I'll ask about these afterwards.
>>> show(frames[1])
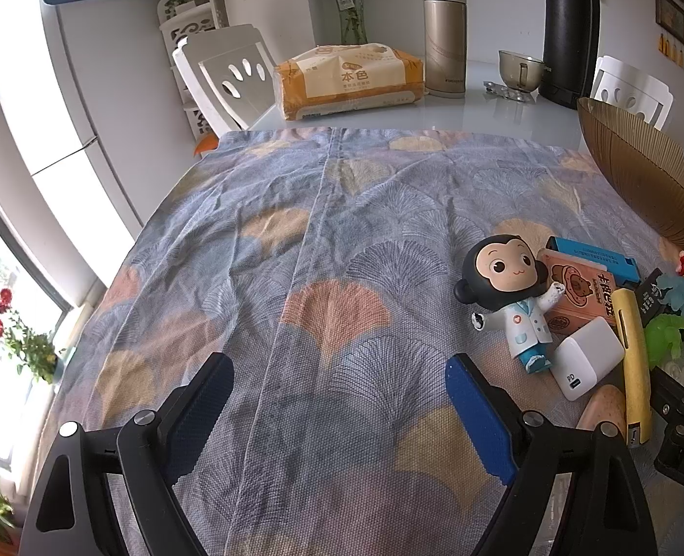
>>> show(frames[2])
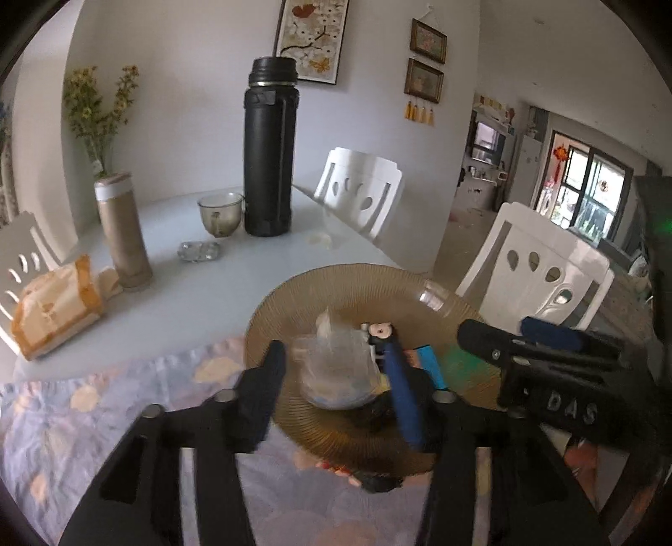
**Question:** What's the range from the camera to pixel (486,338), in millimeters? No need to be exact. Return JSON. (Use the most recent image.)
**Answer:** {"value_mm": 117}

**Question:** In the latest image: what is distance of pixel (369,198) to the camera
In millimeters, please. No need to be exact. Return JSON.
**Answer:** {"value_mm": 711}

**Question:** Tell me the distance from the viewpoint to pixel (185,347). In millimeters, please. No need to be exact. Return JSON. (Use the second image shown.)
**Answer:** {"value_mm": 276}

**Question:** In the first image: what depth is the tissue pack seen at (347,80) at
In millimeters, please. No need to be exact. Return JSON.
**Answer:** {"value_mm": 315}

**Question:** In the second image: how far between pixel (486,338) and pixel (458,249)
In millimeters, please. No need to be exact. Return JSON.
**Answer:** {"value_mm": 2832}

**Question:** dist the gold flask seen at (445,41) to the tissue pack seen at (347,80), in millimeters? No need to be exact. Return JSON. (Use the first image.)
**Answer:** {"value_mm": 181}

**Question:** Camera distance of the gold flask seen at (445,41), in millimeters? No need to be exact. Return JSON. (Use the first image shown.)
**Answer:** {"value_mm": 323}

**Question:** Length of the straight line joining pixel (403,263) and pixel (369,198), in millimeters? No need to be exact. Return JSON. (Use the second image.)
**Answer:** {"value_mm": 957}

